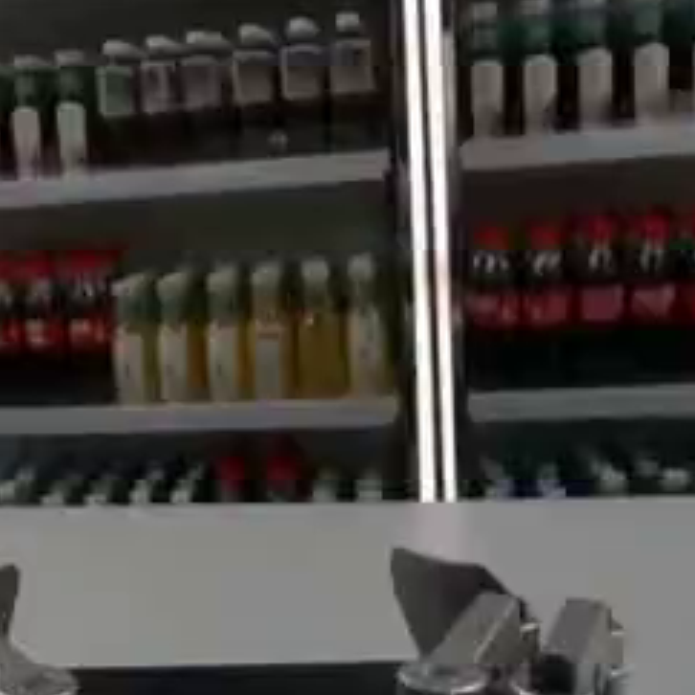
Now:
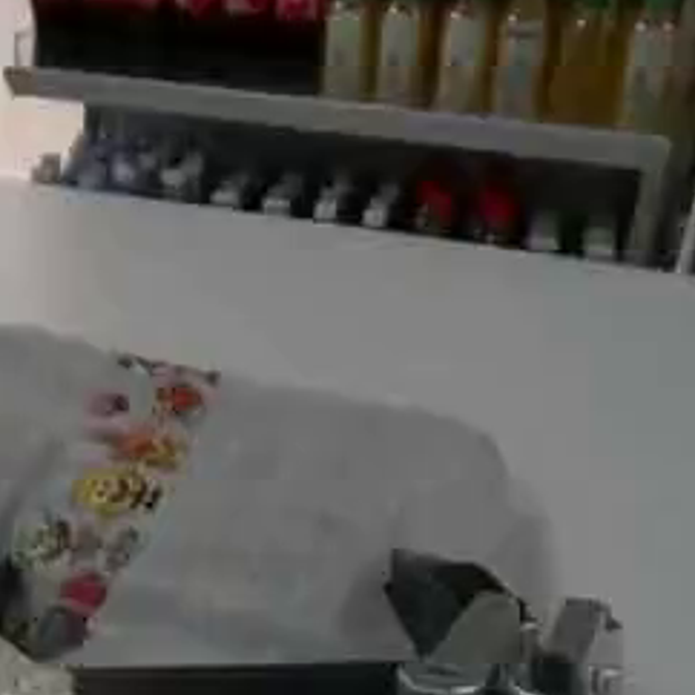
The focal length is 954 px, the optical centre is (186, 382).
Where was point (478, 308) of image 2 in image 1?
[136, 546]
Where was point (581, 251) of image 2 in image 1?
[356, 497]
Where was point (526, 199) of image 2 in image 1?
[304, 462]
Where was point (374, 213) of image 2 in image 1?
[182, 492]
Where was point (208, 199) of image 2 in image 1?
[39, 502]
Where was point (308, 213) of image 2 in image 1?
[127, 501]
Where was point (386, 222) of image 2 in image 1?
[191, 498]
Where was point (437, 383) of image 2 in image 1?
[82, 597]
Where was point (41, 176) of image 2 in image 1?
out of view
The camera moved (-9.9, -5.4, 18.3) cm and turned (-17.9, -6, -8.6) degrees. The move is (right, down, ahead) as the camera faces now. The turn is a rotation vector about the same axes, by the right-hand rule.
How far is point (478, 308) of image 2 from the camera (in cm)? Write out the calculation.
Match in image 1: (136, 546)
Lens distortion: small
Corrected for the turn = (136, 546) rotated by (17.9, 6, 8.6) degrees = (235, 245)
Shift in x = 235 - 478 = -243 px
Pixels from centre = 235 - 186 = 49 px
Depth = (focal length * move right - pixels from centre * move ahead) / shift = (954 * (-9.9) - 49 * 18.3) / (-243) = (-9444.6 - 896.7) / (-243) = -10341.3 / (-243) = 42.6 cm
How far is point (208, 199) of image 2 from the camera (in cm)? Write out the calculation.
Match in image 1: (39, 502)
Lens distortion: small
Corrected for the turn = (39, 502) rotated by (17.9, 6, 8.6) degrees = (146, 186)
Shift in x = 146 - 208 = -62 px
Pixels from centre = 146 - 186 = -40 px
Depth = (focal length * move right - pixels from centre * move ahead) / shift = (954 * (-9.9) - (-40) * 18.3) / (-62) = (-9444.6 - (-732)) / (-62) = -8712.6 / (-62) = 140.5 cm
